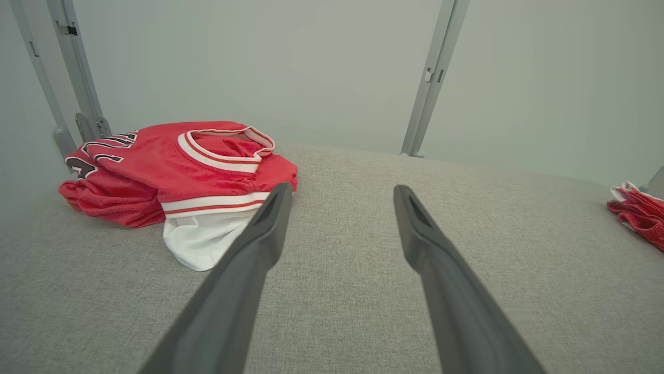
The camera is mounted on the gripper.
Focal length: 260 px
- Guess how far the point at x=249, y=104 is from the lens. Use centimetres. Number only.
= 71.7
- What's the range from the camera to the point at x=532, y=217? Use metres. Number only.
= 0.340
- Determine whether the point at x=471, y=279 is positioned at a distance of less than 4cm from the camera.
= no
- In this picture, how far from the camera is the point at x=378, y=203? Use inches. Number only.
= 12.7
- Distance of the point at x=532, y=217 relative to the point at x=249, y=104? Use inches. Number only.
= 27.0
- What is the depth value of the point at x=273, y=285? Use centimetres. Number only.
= 21.4
